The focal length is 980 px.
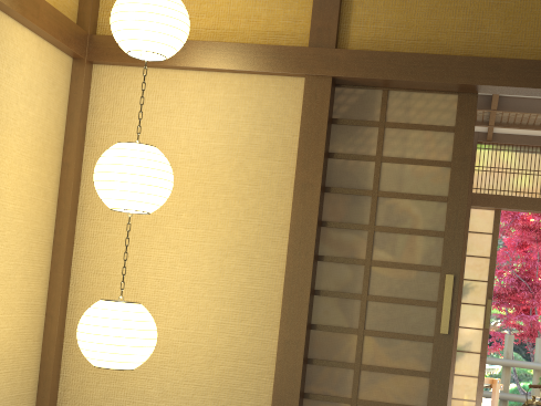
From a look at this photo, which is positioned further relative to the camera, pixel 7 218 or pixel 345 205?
pixel 345 205

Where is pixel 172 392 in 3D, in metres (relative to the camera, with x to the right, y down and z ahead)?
(-0.51, 0.98, 5.05)

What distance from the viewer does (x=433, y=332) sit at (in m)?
4.96

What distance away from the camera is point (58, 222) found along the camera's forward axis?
5.17 metres

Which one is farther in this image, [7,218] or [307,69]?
[307,69]

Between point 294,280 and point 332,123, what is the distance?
2.83 feet

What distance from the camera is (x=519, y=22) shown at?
493cm

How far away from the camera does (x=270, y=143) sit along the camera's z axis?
201 inches

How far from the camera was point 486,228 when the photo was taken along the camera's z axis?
10.2 meters

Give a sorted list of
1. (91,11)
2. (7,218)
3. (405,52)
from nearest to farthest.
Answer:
(7,218) < (405,52) < (91,11)

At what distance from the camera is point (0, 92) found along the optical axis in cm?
450

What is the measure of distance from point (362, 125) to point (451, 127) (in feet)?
1.51

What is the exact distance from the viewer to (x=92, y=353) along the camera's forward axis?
4.30 m

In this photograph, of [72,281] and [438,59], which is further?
[72,281]

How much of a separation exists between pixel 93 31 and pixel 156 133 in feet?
2.11

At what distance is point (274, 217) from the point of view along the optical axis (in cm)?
505

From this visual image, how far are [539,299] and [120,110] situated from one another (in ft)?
29.0

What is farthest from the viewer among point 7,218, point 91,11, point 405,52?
point 91,11

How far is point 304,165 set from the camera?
5.00 m

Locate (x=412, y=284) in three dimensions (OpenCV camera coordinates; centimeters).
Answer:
(73, 42, 500)

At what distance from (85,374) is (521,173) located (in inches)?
244

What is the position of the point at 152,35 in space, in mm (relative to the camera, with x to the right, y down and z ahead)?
(-522, -734, 4425)

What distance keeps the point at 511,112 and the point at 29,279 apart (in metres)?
5.09
